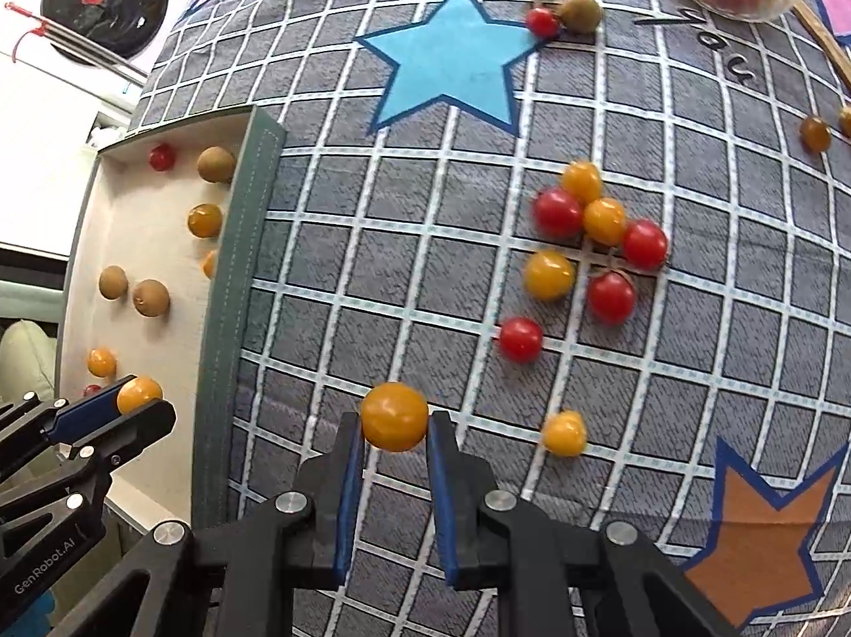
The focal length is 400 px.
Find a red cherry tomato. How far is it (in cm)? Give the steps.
Location: (520, 339)
Endpoints: (516, 361), (525, 318)
Apparent span = sqrt((525 - 516)**2 + (361 - 318)**2) = 44 px
Actual span ~ 1.9 cm
Depth = focal length * actual span / apparent span = 400 * 1.9 / 44 = 17.3 cm
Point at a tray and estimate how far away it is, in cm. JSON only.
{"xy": [134, 215], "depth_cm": 28.8}
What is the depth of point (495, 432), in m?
0.179
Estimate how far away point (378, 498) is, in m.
0.197
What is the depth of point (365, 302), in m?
0.206
